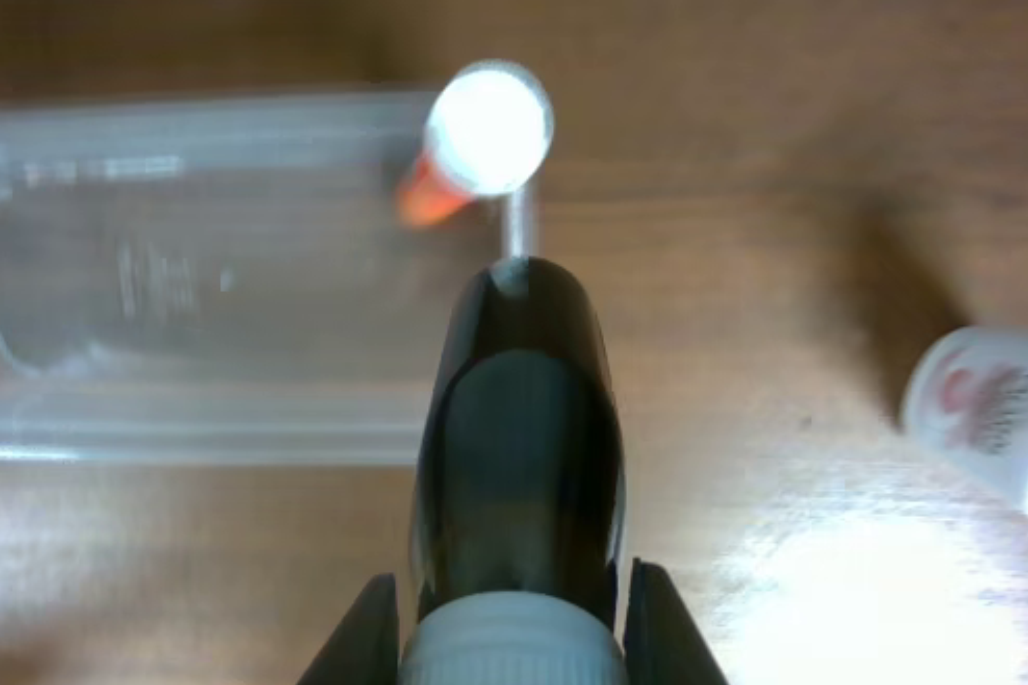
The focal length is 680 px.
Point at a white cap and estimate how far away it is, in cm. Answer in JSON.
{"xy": [490, 119], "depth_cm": 18.9}
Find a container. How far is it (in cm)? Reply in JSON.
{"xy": [130, 282], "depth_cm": 36.0}
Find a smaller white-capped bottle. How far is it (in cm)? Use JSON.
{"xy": [1022, 404], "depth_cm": 24.8}
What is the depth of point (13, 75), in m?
0.35
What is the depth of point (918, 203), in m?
0.31
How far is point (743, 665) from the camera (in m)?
0.36
